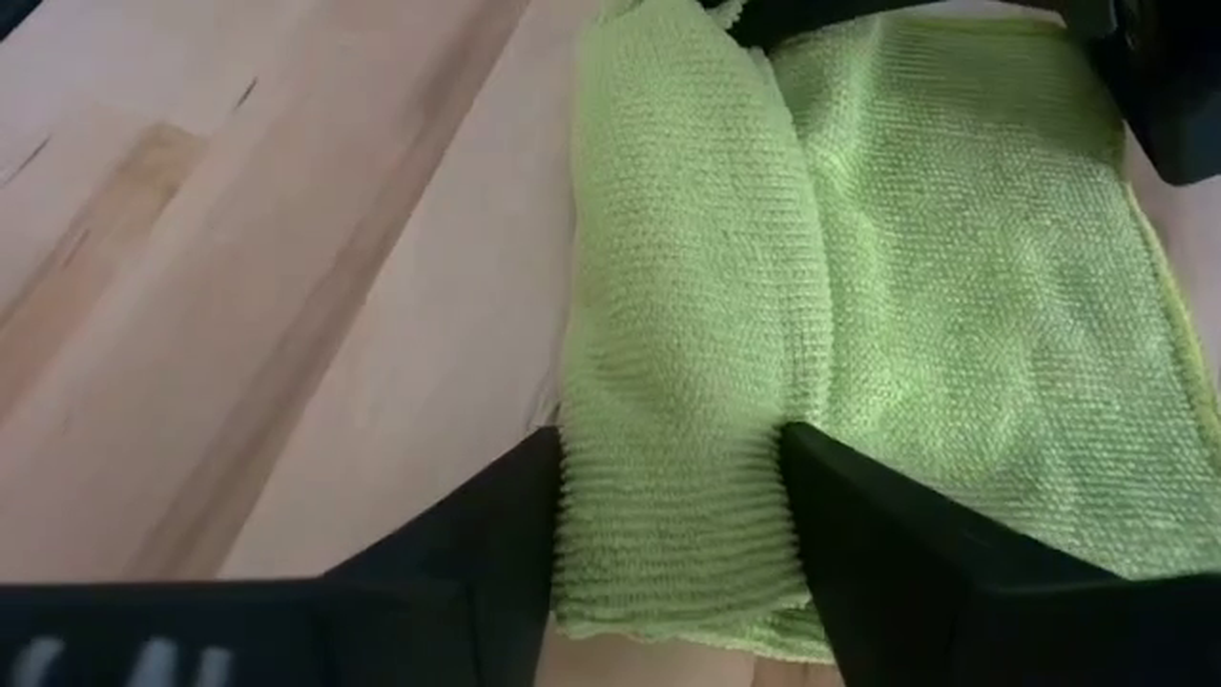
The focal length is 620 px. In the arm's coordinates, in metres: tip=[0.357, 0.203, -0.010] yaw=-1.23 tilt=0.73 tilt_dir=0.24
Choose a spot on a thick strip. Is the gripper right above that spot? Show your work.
Thick strip: at (689, 344)
Where the gripper would land: (672, 451)
Error right in the image ≈ 0.003 m
Error up in the image ≈ 0.018 m
Image right, in the arm's axes = (cos(yaw), sin(yaw)) = (cos(-1.23), sin(-1.23)) = (0.334, -0.942)
Image up, in the arm's axes = (-sin(yaw), cos(yaw)) = (0.942, 0.334)
Move = error right × image right + error up × image up = 0.003 × (0.334, -0.942) + 0.018 × (0.942, 0.334) = (0.018, 0.003) m
New position = tip + move = (0.357, 0.203) + (0.018, 0.003) = (0.375, 0.206) m
Length of the move = √(0.018² + 0.003²) = 0.018 m
Lined up (within 0.02 m)? 0.018 < 0.02, so yes
